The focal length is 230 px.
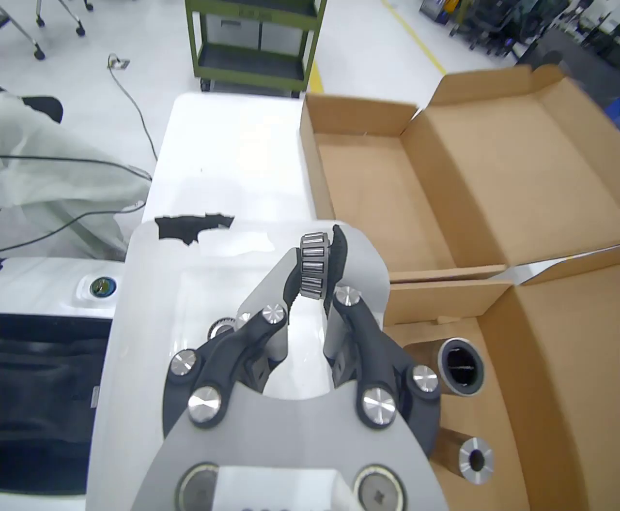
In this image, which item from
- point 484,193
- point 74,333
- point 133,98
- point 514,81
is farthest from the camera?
point 133,98

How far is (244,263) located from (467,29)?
397.1 cm

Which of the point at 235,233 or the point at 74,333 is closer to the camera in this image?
the point at 235,233

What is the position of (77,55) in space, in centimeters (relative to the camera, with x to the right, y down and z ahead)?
(-143.4, -121.0, 130.5)

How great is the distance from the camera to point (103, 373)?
0.213 meters

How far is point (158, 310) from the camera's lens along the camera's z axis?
249mm

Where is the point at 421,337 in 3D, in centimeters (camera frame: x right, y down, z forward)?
(14.3, 11.2, 27.4)

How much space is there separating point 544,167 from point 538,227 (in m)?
0.109

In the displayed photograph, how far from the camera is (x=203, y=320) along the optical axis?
0.831ft

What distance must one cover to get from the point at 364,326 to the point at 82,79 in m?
1.979

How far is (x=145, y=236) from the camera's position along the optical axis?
0.197m

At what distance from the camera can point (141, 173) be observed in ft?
2.033

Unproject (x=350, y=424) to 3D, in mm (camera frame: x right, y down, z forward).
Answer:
(11, 43, 54)

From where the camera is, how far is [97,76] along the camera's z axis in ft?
4.066

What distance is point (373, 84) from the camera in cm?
161.9

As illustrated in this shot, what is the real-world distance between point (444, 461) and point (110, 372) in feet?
1.087

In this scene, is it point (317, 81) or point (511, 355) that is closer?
point (511, 355)

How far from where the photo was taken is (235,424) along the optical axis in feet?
0.177

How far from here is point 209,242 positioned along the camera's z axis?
22.6 centimetres

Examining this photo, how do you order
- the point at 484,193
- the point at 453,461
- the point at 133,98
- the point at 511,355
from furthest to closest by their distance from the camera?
1. the point at 133,98
2. the point at 484,193
3. the point at 511,355
4. the point at 453,461

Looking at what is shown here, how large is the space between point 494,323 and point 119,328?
0.428 metres

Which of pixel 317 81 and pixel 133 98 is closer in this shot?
pixel 133 98

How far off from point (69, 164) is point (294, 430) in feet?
2.074
